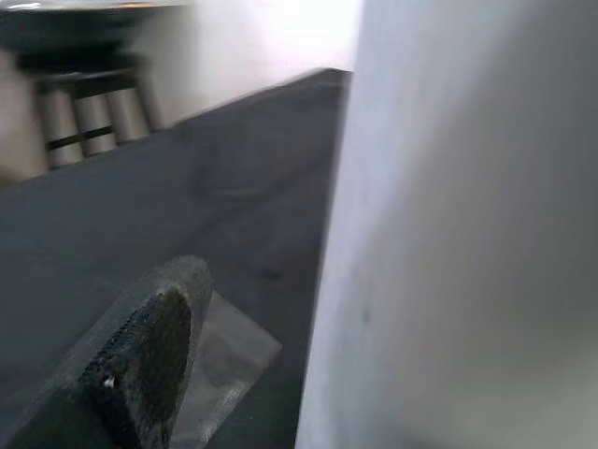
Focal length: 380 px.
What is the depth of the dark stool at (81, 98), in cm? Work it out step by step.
Actual size ≈ 23.3 cm
Edge pixels: (38, 112), (139, 81)
Size in the image = √((139 - 38)² + (112 - 81)²) = 106 px
Distance from the camera = focal length × actual size / size in the image = 380 × 23.3 / 106 = 83.5 cm
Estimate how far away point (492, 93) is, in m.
0.071
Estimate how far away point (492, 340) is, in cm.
4.6
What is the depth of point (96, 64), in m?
0.840
